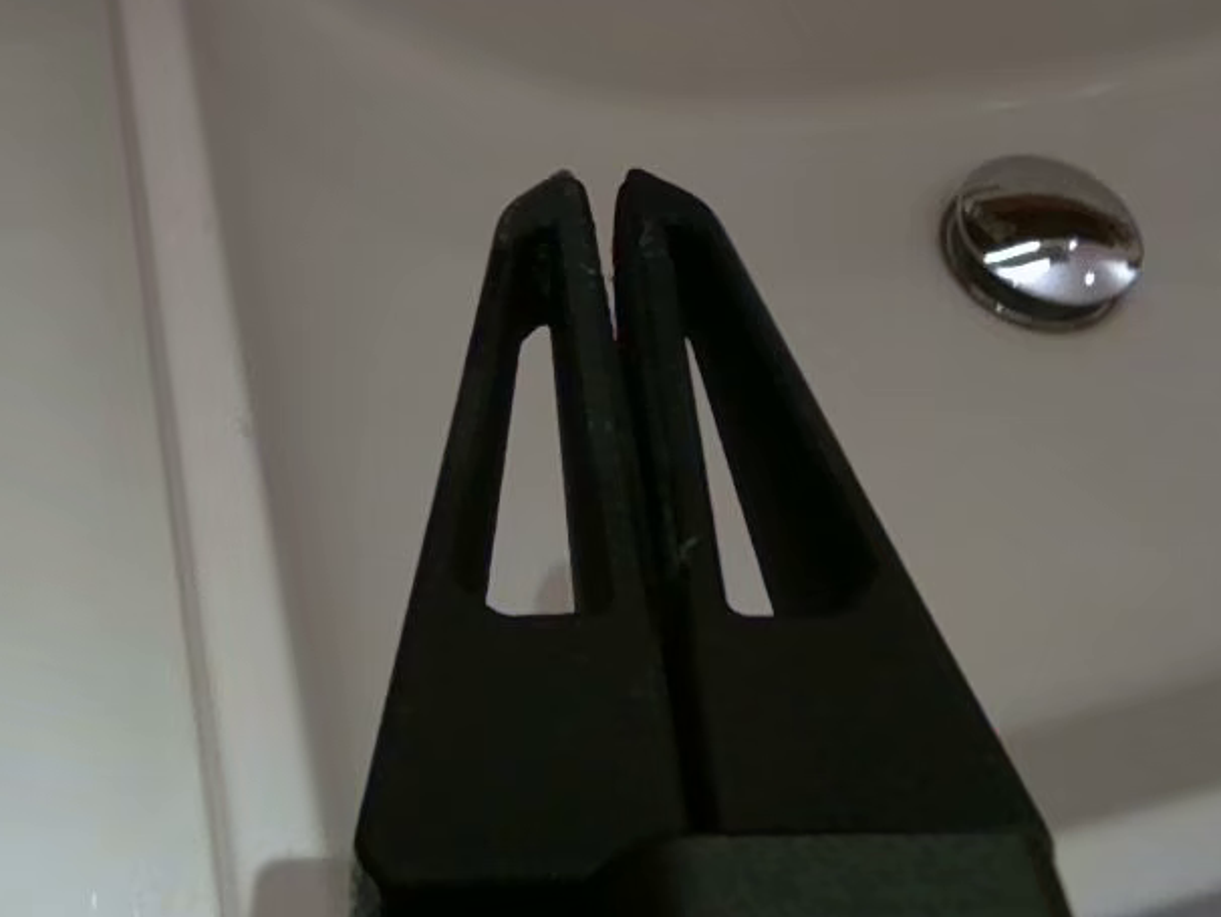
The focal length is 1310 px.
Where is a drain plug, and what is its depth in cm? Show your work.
Pixel: (1042, 246)
Opposite edges: (954, 200), (1129, 287)
Size in pixels = √((1129 − 954)² + (287 − 200)²) = 195 px
True size ≈ 6.6 cm
Depth = focal length × true size ÷ size in pixels = 1310 × 6.6 ÷ 195 = 44.3 cm
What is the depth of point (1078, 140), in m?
0.500
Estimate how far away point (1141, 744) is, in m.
0.356
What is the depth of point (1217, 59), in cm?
51.2
